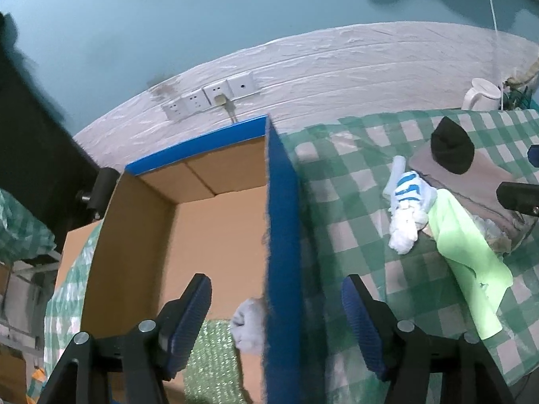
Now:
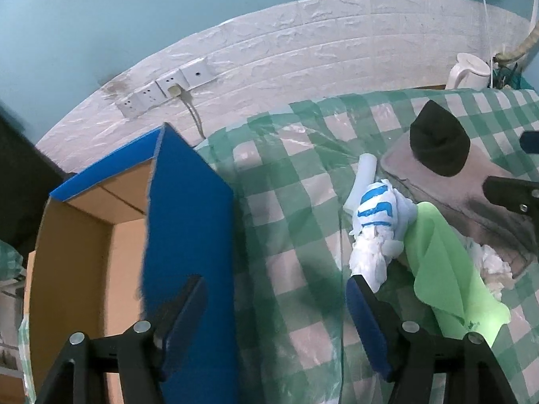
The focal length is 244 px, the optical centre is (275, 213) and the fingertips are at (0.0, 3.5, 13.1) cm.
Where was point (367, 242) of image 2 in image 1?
[403, 211]
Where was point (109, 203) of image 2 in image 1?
[181, 182]
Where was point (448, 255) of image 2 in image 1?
[460, 225]
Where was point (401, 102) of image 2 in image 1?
[424, 120]
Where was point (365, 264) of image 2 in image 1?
[401, 227]
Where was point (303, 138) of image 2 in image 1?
[350, 142]
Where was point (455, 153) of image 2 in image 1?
[463, 156]
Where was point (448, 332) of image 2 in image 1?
[463, 283]
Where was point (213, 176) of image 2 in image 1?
[290, 162]
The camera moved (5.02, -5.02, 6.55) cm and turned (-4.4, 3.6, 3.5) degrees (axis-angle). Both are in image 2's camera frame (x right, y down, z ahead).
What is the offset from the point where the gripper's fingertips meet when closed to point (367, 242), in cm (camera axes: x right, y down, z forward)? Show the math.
In image 1: (403, 211)
Lens distortion: noticeable, but triangulation still works here
Without the rotation = (403, 211) rotated by (4.4, -3.6, -3.5) degrees = (384, 185)
Parallax in y = 185 − 242 = -57 px
Pixels from centre = 185 − 213 = -28 px
Depth = (focal length × move down − pixels from centre × move ahead) ÷ parallax = (244 × (-5.02) − (-28) × 6.55) ÷ (-57) = (-1224.88 − (-183.4)) ÷ (-57) = -1041.48 ÷ (-57) = 18.3 cm
Right of the camera ≈ 7.3 cm
Down from the camera ≈ 2.3 cm
Offset = (right, down, depth) − fingertips = (7.3, 2.3, 18.3) − (0.0, 3.5, 13.1) = (7.3, -1.2, 5.2) cm
If I closed now, would that point be between the fingertips? no
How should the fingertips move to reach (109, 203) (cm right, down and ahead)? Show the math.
In image 1: (181, 182)
Lens distortion: too large to triangulate
Depth by eye ≈ 24.6 cm
Right of the camera ≈ -20.1 cm
Down from the camera ≈ -1.2 cm
Offset = (right, down, depth) − fingertips = (-20.1, -1.2, 24.6) − (0.0, 3.5, 13.1) = (-20.1, -4.7, 11.5) cm
If I closed now, would that point be between the fingertips? no
